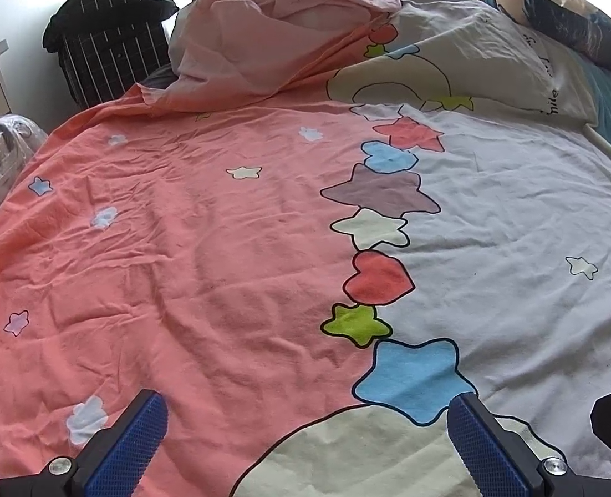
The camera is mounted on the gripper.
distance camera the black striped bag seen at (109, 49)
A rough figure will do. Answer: 662 mm
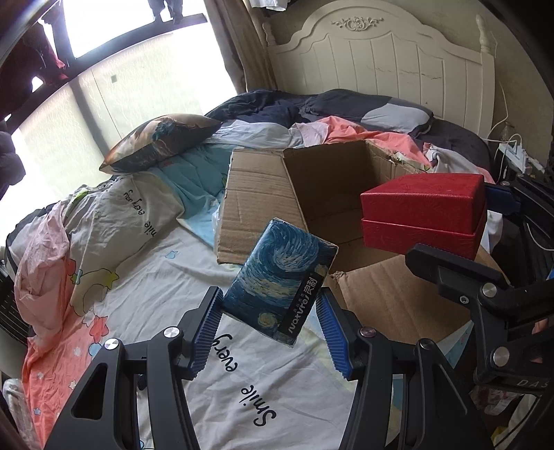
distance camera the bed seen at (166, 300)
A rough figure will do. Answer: 378 mm
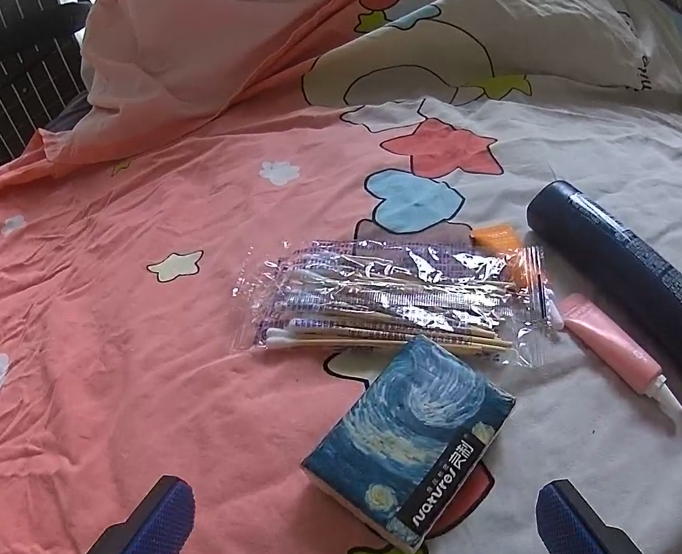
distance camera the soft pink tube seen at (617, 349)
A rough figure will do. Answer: 147 mm
